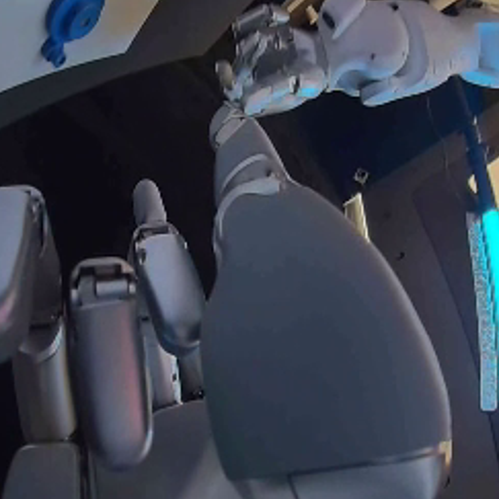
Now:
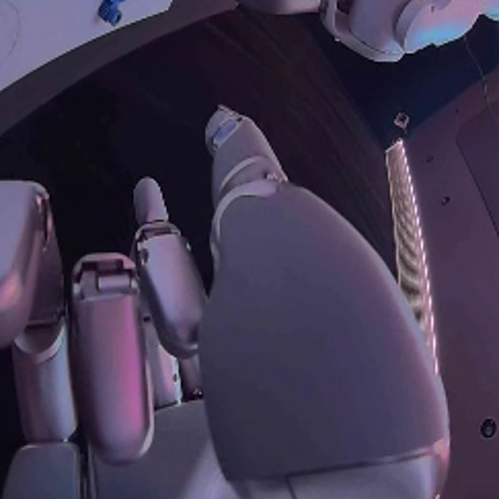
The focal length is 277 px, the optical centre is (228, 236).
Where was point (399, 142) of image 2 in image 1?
[357, 196]
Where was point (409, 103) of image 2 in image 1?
[369, 160]
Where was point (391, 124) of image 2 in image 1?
[350, 178]
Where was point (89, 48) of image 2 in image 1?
[29, 87]
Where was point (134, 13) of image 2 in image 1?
[83, 54]
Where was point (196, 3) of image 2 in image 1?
[158, 48]
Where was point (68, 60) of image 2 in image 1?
[8, 98]
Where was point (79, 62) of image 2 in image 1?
[20, 101]
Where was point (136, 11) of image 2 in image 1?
[85, 52]
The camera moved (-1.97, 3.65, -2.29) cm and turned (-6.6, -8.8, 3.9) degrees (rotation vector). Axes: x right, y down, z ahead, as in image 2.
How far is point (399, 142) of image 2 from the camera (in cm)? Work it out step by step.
In image 1: (357, 196)
Lens distortion: too large to triangulate
Depth by eye ≈ 251.5 cm
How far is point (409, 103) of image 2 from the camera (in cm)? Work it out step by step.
In image 1: (369, 160)
Lens distortion: too large to triangulate
Depth by eye ≈ 235.6 cm
